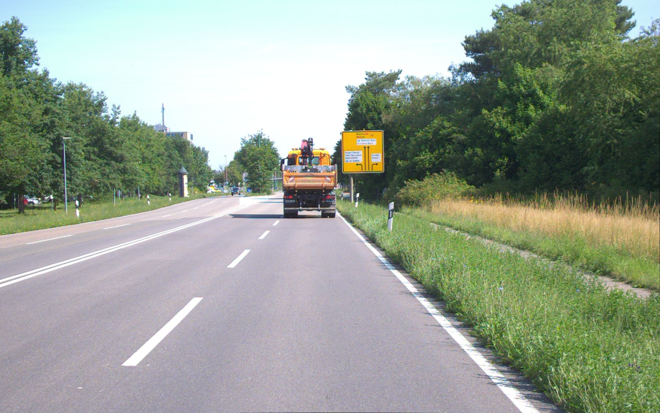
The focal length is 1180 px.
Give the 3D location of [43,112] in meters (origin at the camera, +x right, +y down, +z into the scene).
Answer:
(-18.03, -5.67, 74.73)

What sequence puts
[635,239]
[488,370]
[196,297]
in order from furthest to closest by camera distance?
[635,239] → [196,297] → [488,370]

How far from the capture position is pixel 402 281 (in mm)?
18598

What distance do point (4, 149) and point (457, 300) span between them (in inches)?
2423

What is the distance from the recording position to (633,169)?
58.1 meters

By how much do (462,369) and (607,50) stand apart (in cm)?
5473

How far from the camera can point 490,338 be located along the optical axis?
11.4m

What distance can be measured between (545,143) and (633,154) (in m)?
7.58

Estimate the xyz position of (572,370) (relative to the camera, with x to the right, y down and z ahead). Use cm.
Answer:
(171, 117, 825)

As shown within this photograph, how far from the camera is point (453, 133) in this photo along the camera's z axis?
79.4m

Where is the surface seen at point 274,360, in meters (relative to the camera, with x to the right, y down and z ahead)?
(-0.46, 1.35, 10.16)

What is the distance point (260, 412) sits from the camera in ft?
26.1

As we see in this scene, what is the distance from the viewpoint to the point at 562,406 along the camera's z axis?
815 cm

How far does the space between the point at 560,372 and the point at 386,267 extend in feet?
42.7

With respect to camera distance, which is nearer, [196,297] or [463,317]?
[463,317]

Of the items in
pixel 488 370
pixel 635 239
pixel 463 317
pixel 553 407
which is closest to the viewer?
pixel 553 407

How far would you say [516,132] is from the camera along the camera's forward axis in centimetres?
7331

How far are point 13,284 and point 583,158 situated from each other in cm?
4985

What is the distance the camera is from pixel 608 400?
24.0 feet

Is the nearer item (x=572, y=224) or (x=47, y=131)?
(x=572, y=224)

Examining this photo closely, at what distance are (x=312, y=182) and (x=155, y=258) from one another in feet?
101

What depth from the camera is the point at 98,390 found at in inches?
342
